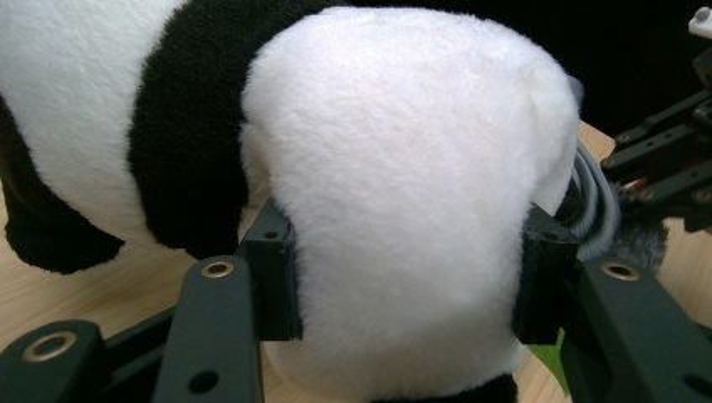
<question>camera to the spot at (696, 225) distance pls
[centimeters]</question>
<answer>18.7 cm</answer>
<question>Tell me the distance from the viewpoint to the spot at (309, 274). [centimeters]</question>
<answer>7.8 cm</answer>
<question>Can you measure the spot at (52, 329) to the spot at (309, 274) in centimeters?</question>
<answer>4.4 cm</answer>
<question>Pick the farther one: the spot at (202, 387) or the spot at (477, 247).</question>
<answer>The spot at (477, 247)</answer>
